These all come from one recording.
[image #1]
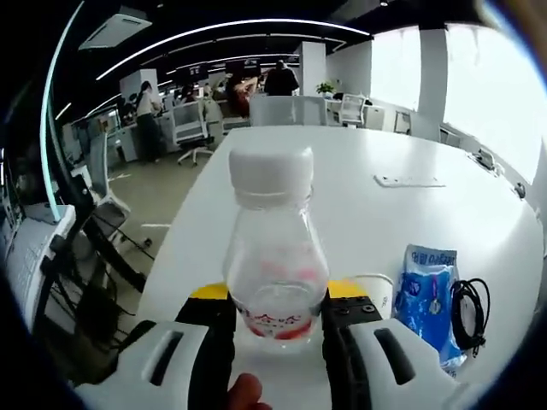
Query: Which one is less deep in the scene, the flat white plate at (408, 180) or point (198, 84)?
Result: flat white plate at (408, 180)
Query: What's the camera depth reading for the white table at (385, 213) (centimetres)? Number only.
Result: 29.3
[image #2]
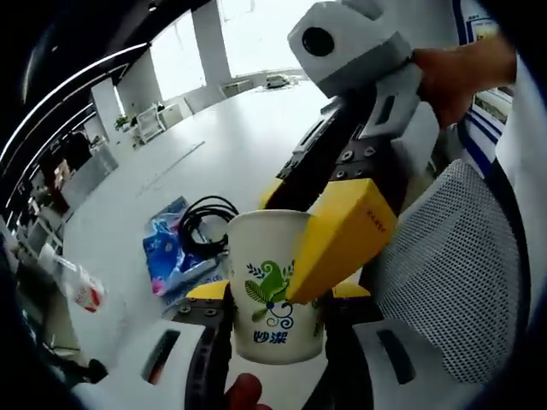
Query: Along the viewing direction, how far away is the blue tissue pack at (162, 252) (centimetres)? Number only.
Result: 23.8
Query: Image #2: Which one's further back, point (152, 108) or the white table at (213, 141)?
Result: point (152, 108)
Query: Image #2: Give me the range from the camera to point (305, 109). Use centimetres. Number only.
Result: 69.3
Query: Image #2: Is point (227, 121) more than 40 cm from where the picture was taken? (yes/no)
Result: yes
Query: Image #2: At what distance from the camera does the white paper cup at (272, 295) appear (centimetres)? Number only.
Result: 7.7
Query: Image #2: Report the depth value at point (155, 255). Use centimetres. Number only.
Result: 23.3
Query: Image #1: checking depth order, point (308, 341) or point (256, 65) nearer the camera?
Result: point (308, 341)
